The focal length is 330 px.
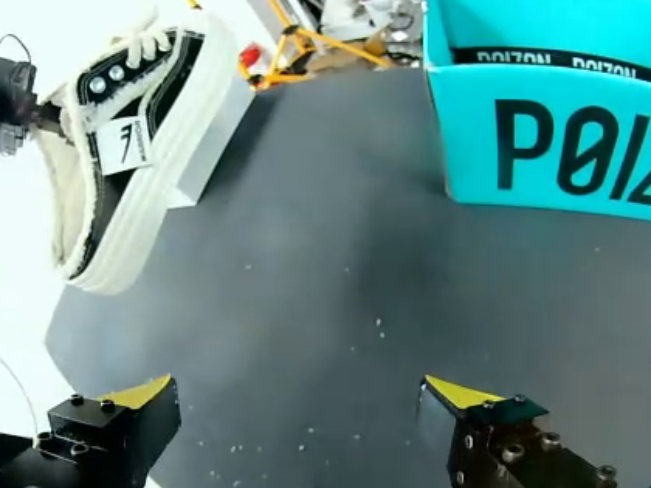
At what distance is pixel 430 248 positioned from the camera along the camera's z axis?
0.301 metres

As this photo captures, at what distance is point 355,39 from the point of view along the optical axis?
2.104 metres

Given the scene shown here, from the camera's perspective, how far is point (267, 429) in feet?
0.872

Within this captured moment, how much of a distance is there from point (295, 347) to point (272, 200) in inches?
8.06

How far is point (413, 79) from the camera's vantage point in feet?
1.481

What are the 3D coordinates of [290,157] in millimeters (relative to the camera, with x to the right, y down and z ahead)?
(-49, -126, 461)

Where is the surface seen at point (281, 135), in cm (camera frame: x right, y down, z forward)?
(-6.8, -17.4, 50.1)

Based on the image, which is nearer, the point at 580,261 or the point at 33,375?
the point at 580,261

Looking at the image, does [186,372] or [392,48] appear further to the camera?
[392,48]

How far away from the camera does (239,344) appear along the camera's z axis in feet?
1.078

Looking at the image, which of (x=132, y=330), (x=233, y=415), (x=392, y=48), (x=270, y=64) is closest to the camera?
(x=233, y=415)

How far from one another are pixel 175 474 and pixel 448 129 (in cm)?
43.6

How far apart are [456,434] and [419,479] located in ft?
0.583

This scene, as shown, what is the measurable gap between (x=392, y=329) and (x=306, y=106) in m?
0.405

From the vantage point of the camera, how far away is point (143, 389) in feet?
0.288

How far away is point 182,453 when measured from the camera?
0.281 metres

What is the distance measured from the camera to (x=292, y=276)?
0.348 m

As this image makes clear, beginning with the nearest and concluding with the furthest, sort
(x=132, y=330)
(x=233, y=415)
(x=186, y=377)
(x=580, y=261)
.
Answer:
(x=580, y=261), (x=233, y=415), (x=186, y=377), (x=132, y=330)

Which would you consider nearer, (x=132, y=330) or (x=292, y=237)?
(x=292, y=237)

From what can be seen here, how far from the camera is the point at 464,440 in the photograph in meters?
0.073

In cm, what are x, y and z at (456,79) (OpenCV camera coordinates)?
(9.2, -11.5, 19.6)

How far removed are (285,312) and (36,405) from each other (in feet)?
5.450

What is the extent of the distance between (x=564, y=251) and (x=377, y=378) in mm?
207
